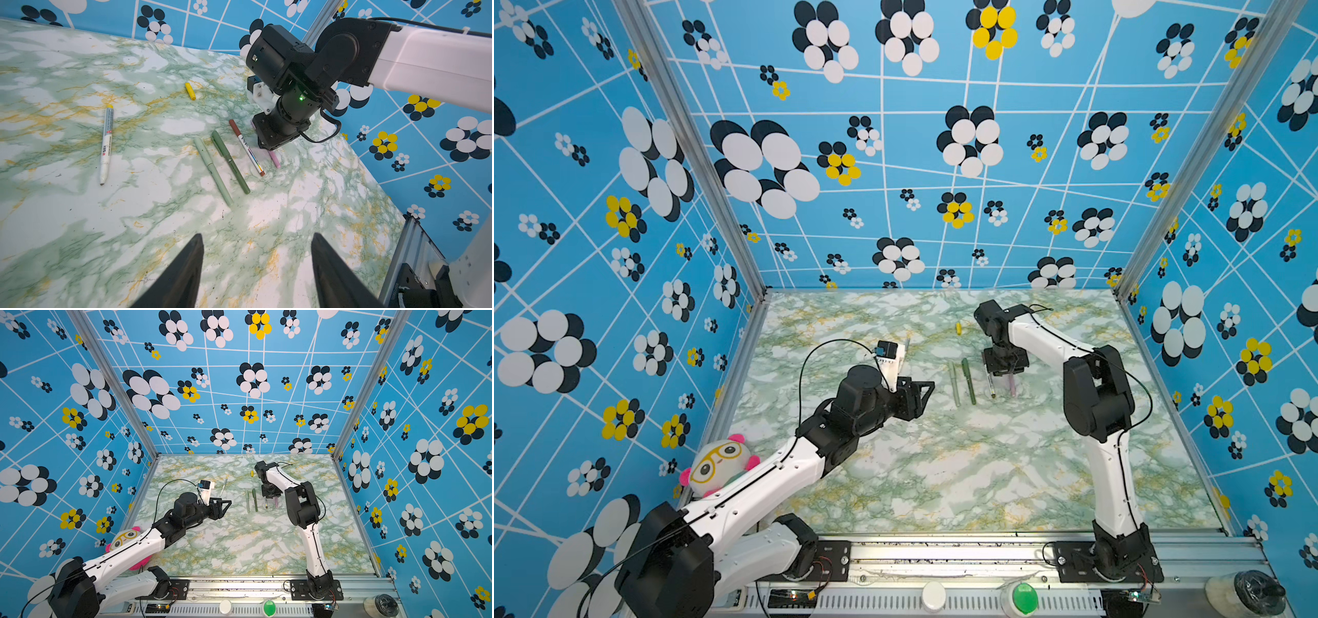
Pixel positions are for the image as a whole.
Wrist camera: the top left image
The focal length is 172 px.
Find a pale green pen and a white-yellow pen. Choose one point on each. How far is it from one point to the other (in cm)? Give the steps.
Pale green pen: at (212, 170), depth ≈ 31.0 cm
White-yellow pen: at (106, 141), depth ≈ 25.3 cm
Gap in the image plane ≈ 15.1 cm
Depth gap = 31.0 − 25.3 = 5.7 cm
Total distance = √(gap in the image plane² + depth gap²) = √(15.1² + 5.7²) = 16.1 cm
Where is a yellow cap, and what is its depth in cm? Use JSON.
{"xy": [190, 92], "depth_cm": 38.5}
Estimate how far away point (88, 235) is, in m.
0.202
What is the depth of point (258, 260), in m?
0.276
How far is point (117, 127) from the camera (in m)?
0.280
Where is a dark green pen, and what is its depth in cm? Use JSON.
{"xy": [230, 161], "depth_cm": 33.8}
